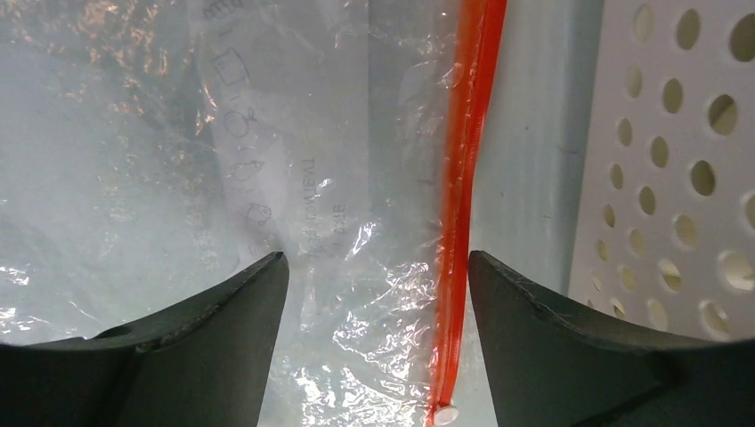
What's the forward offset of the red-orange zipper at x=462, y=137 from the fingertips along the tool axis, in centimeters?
approximately 2.6 centimeters
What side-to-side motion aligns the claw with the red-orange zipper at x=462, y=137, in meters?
0.031 meters to the right
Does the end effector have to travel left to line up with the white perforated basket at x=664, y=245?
no
